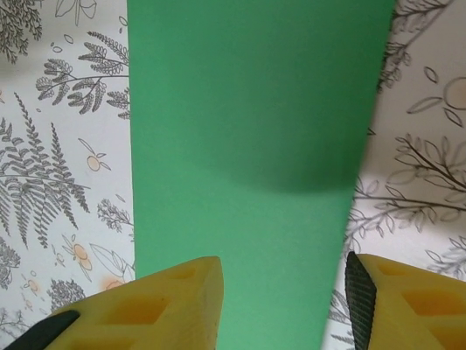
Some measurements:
- three-part TCP move to the paper near x=457, y=194: 4.9 centimeters right / 1.6 centimeters up / 1.2 centimeters forward
- three-part TCP move to the green sheet near x=259, y=26: 0.8 centimeters left / 5.9 centimeters up / 4.2 centimeters forward
